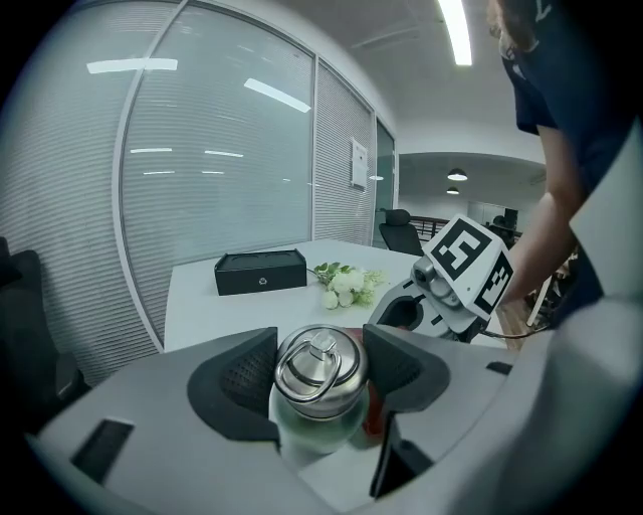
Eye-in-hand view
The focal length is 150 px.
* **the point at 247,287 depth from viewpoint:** 376 mm
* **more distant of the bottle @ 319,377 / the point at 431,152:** The point at 431,152
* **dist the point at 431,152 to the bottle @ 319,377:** 3261 mm
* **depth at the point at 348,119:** 1193 mm
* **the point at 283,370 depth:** 69 mm
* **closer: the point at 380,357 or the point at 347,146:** The point at 380,357
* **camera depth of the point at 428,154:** 2068 mm
